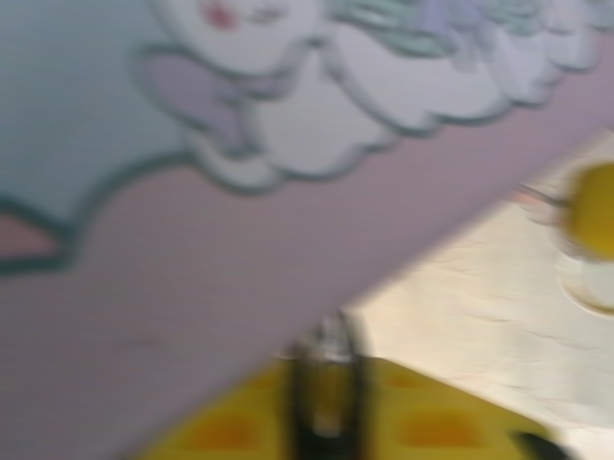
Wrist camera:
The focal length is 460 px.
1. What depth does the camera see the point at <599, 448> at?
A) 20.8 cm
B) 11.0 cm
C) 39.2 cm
A)
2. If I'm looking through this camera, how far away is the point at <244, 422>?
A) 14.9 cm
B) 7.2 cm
B)
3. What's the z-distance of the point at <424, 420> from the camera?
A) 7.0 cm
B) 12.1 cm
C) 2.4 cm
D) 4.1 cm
A)
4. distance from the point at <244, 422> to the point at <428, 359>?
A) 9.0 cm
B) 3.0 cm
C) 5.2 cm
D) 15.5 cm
A)
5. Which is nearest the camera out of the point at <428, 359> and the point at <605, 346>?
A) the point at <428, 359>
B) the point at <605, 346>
A)
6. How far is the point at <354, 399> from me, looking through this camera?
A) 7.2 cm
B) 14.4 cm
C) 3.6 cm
A)
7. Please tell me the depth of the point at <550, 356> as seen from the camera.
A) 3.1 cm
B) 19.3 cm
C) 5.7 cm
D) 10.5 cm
B)
